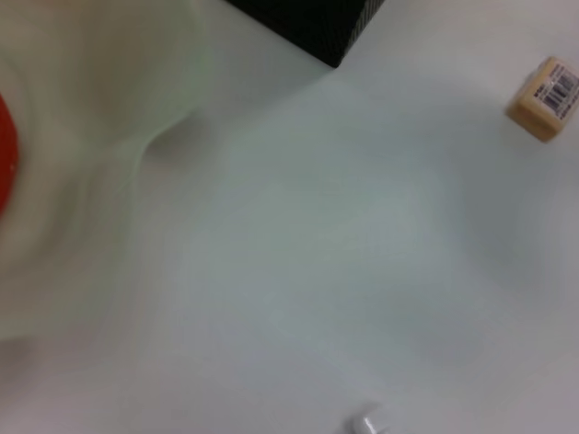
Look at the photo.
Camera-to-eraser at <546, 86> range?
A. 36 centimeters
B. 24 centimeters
B.
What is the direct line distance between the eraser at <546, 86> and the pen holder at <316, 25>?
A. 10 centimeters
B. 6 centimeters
A.
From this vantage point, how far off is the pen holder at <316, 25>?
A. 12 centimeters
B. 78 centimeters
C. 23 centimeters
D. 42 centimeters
C.
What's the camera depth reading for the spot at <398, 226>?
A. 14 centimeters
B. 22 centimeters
B.
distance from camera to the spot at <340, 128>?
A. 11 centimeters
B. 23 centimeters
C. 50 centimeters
B.
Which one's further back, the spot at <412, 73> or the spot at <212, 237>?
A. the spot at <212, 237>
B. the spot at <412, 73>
B.
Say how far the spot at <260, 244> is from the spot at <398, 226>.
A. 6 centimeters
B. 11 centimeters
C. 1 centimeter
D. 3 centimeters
A.
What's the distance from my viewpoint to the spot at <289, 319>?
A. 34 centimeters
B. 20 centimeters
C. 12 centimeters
B.
